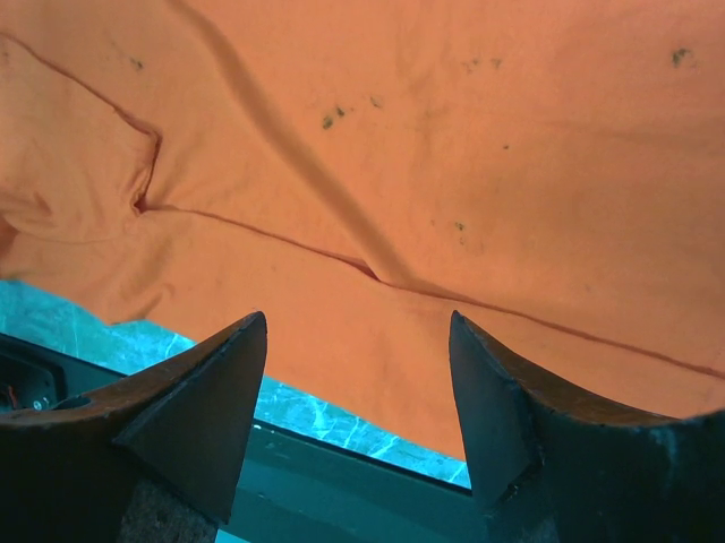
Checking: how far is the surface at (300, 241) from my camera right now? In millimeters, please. I'd estimate 278 mm.
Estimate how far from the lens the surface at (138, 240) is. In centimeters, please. About 32.8 cm from the camera.
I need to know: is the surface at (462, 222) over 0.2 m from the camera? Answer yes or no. Yes.
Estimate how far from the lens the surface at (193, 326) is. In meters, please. Around 0.332 m.
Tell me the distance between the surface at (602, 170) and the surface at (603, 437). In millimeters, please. Best guess: 190 mm.
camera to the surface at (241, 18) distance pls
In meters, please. Close to 0.252 m.
